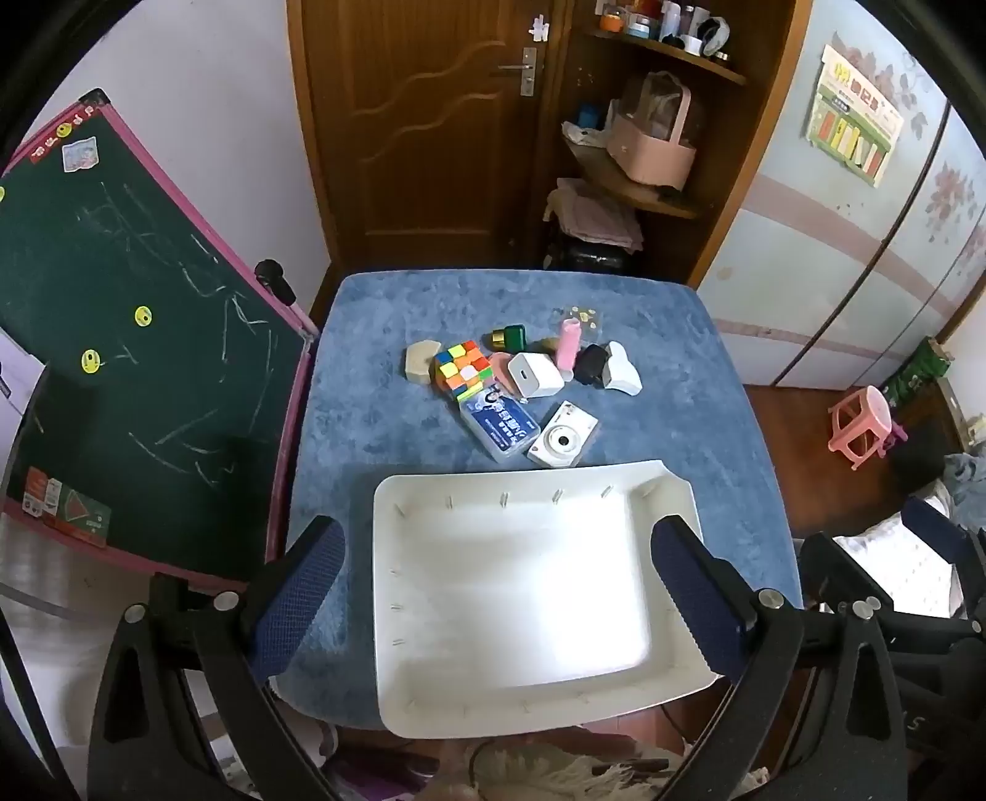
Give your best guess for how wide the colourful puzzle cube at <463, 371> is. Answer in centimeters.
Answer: About 6.6 cm.
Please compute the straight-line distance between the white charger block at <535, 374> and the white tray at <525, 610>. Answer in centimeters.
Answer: About 27.2 cm.
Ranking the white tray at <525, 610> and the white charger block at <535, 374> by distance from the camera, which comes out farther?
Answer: The white charger block.
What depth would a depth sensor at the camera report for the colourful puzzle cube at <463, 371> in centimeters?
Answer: About 44.2 cm.
